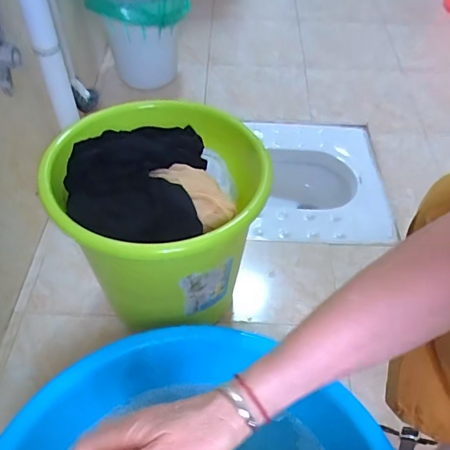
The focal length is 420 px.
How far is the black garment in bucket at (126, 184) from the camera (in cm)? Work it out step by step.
Endpoints: (66, 169), (206, 168)
Actual span ≈ 19.6 cm
Span in pixels = √((206 - 66)² + (169 - 168)²) = 140 px
Depth = focal length · actual span / span in pixels = 420 · 19.6 / 140 = 58.8 cm
